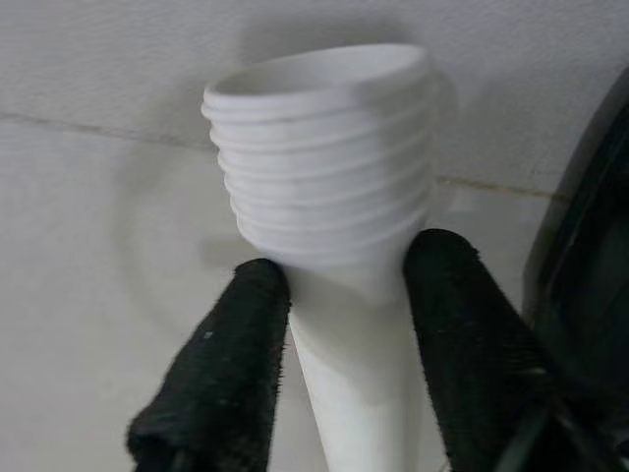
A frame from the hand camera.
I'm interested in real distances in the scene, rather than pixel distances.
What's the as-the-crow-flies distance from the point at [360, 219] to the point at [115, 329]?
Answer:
141 mm
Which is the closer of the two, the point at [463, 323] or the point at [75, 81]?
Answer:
the point at [463, 323]
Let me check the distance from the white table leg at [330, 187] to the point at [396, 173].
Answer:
13 mm
